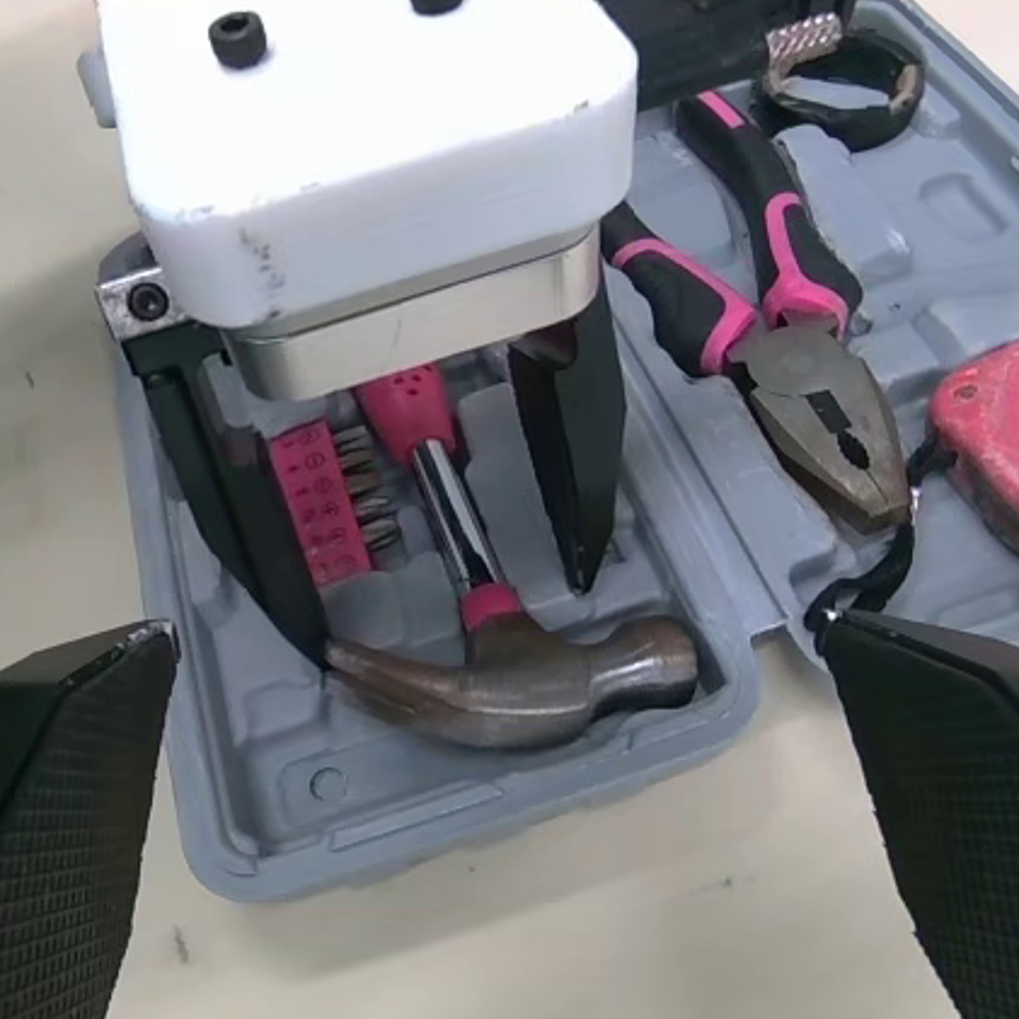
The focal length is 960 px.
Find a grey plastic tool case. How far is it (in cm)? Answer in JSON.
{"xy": [996, 226], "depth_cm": 23.1}
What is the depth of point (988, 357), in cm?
20.7
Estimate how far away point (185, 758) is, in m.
0.198
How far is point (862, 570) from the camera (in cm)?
19.8
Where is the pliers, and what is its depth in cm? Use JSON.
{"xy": [819, 403], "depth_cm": 21.0}
